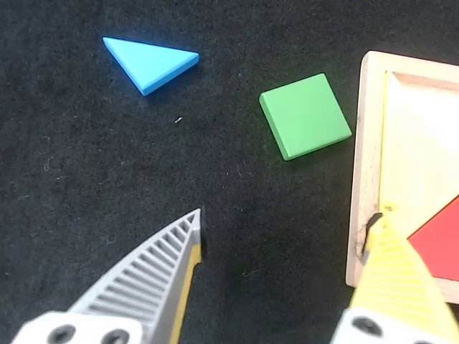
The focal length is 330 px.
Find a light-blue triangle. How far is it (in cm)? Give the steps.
Pixel: (153, 62)
Edge pixels: (143, 94), (151, 45)
Apparent size = sqrt((151 - 143)^2 + (94 - 45)^2) = 50 px
Physical size: about 2.6 cm
Depth = focal length * physical size / apparent size = 330 * 2.6 / 50 = 17.2 cm
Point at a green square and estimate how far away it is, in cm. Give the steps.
Pixel: (304, 115)
Edge pixels: (292, 82), (317, 149)
Apparent size = sqrt((317 - 292)^2 + (149 - 82)^2) = 72 px
Physical size: about 3.5 cm
Depth = focal length * physical size / apparent size = 330 * 3.5 / 72 = 16.0 cm
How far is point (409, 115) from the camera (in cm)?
17.0
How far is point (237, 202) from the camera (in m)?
0.16
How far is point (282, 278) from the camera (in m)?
0.15
